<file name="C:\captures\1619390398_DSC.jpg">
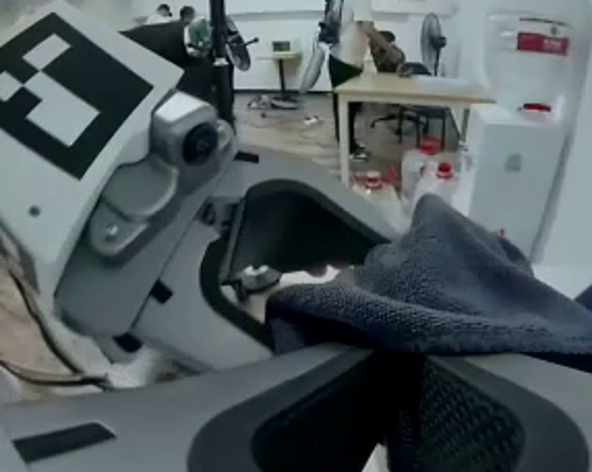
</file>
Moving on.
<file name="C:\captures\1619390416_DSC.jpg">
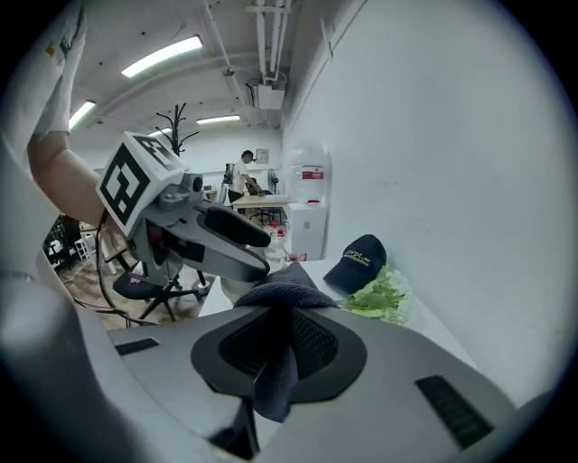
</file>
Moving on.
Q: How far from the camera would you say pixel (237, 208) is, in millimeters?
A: About 1886 mm from the camera.
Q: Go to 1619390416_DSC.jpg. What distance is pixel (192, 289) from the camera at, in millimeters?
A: Roughly 1170 mm.
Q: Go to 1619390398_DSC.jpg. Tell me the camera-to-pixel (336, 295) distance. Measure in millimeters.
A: Estimated at 109 mm.
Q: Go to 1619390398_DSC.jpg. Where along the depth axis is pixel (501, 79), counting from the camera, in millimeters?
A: The camera is 767 mm from pixel (501, 79).
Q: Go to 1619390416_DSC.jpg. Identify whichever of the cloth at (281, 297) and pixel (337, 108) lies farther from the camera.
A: It would be pixel (337, 108).
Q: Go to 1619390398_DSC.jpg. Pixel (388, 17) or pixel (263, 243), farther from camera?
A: I'd go with pixel (388, 17).
